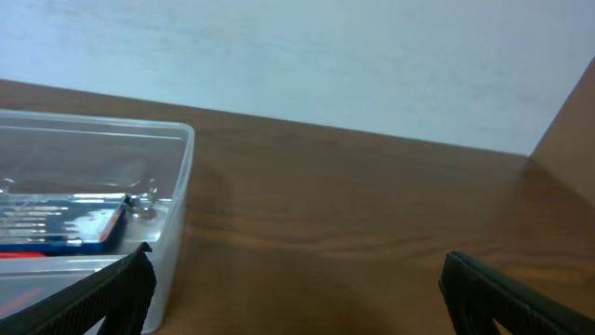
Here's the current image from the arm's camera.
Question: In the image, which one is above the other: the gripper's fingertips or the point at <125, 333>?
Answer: In the image, the gripper's fingertips are above the point at <125, 333>.

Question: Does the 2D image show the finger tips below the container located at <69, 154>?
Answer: Yes.

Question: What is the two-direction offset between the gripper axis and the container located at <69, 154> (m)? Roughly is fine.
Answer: To center the container located at <69, 154> on the tool axis, the gripper moves 0.24 m left and 0.05 m down.

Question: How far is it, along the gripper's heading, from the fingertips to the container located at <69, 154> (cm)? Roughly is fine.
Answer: That'd be 22 cm.

